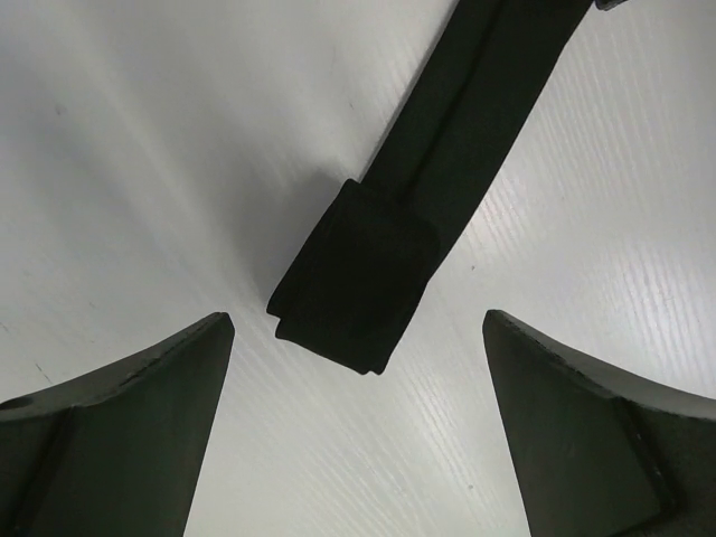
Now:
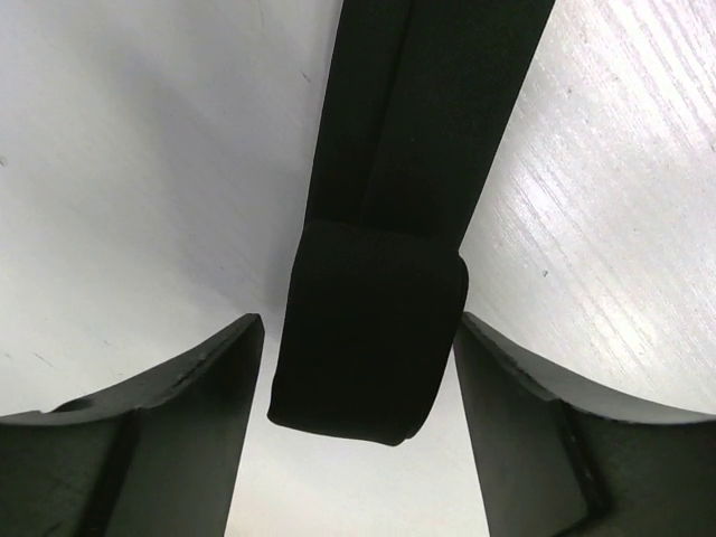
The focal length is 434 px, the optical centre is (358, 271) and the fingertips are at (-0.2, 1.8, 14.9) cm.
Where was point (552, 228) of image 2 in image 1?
[480, 237]
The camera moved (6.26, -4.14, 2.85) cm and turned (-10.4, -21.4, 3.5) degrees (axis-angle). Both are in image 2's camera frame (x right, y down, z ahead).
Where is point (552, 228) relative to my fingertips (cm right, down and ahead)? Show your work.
Same point in image 1: (480, 237)
Lens distortion: small
Corrected for the turn = (480, 237) rotated by (10.4, 21.4, -3.5) degrees = (690, 123)
Shift in x = 690 - 552 = 138 px
Pixels from centre = 690 - 358 = 332 px
Depth = (focal length * move right - pixels from centre * move ahead) / shift = (434 * 6.26 - 332 * 2.85) / 138 = (2716.84 - 946.2) / 138 = 1770.64 / 138 = 12.8 cm
Right of the camera = (x - centre x) * depth / focal length = (552 - 358) * 12.8 / 434 = 5.7 cm
Down from the camera = (y - centre y) * depth / focal length = (228 - 271) * 12.8 / 434 = -1.3 cm
Offset = (right, down, depth) - fingertips = (5.7, -1.3, 12.8) - (-0.2, 1.8, 14.9) = (5.9, -3.1, -2.1) cm
Between the fingers? no
